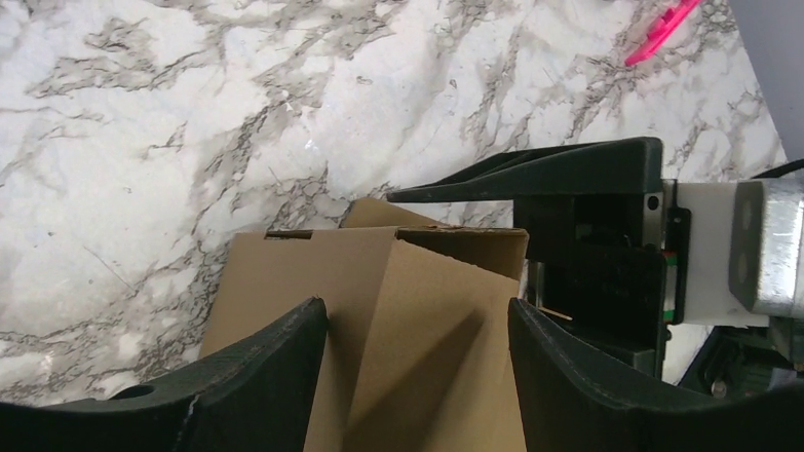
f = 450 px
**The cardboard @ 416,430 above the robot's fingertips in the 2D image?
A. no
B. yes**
A

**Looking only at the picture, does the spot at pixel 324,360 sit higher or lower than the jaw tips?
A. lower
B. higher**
A

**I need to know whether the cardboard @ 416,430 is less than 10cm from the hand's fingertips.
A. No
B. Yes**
B

